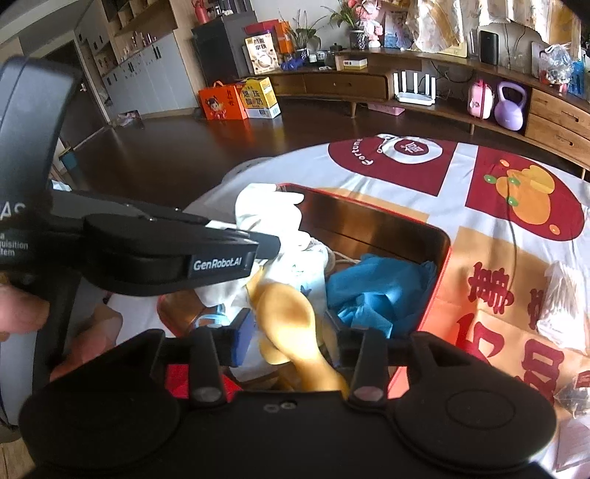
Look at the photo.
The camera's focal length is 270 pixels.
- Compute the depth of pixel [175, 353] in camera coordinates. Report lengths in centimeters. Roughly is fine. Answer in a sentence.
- Along the camera's viewing axis, pixel [175, 353] is 8 cm out.
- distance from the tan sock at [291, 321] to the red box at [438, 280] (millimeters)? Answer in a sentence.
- The estimated distance from the red box at [438, 280] to the tan sock at [291, 321] is 106 mm.
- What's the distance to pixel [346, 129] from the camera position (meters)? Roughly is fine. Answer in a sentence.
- Pixel [346, 129] lies at roughly 1.54 m from the camera.
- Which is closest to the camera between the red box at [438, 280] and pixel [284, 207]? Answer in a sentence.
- Of pixel [284, 207] and the red box at [438, 280], the one nearer the lens is the red box at [438, 280].
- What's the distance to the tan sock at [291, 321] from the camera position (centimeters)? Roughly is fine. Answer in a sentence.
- Looking through the camera, the tan sock at [291, 321] is about 18 cm away.
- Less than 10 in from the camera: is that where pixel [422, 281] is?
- Yes
